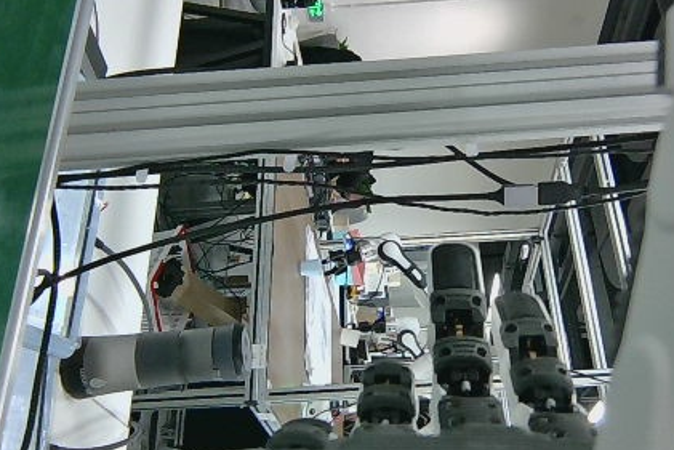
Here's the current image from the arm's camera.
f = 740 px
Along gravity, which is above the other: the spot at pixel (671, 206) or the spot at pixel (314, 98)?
The spot at pixel (671, 206)
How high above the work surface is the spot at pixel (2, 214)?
0.0in
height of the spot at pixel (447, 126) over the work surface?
7.9in
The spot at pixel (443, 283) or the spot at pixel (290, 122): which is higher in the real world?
The spot at pixel (443, 283)
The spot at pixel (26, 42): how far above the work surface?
0.0in
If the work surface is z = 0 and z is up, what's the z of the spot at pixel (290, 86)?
3.6in
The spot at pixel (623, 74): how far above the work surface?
12.8in
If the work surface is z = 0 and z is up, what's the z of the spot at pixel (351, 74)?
5.3in
